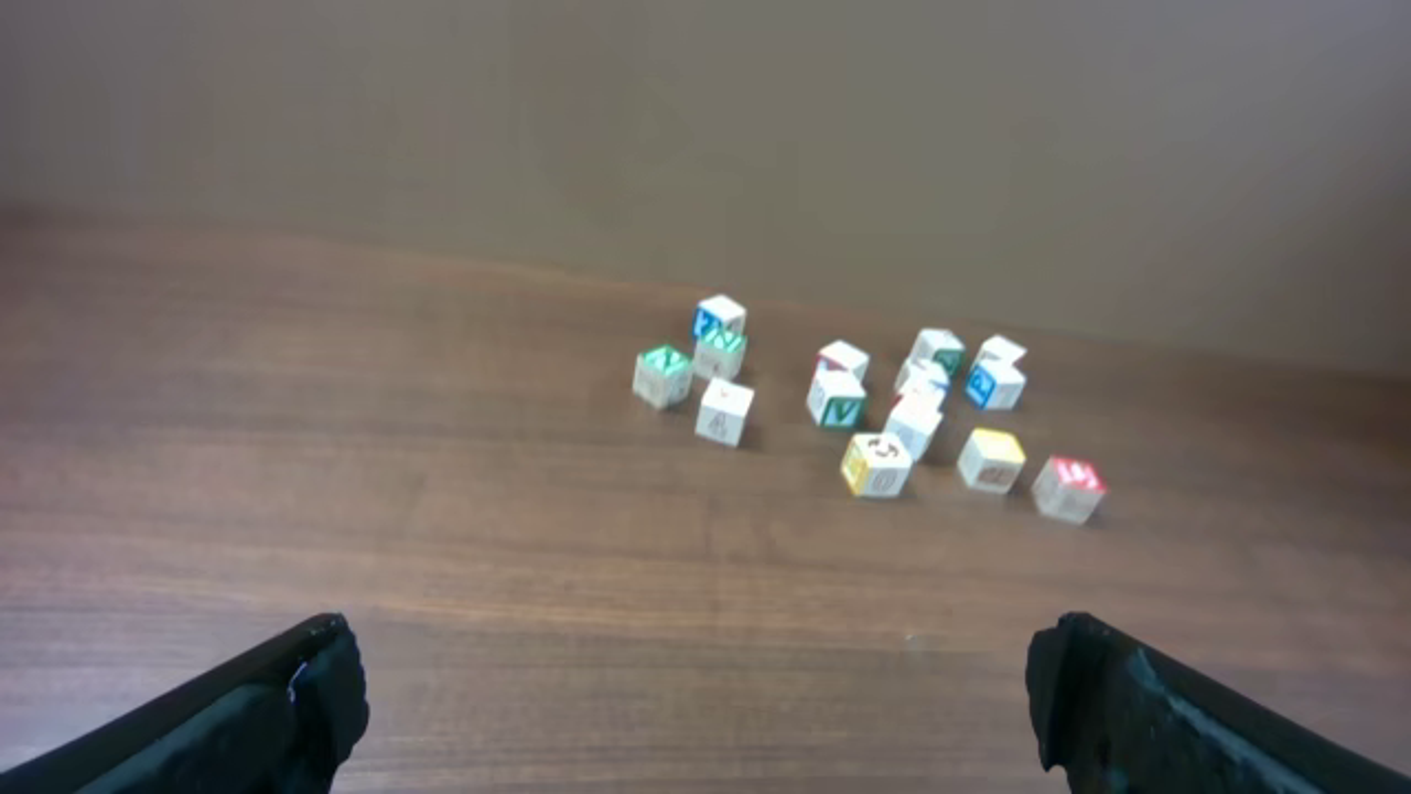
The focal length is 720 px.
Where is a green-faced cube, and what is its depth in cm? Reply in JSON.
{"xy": [664, 365], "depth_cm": 49.1}
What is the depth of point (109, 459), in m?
0.373
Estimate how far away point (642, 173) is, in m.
0.600
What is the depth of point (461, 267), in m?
0.612
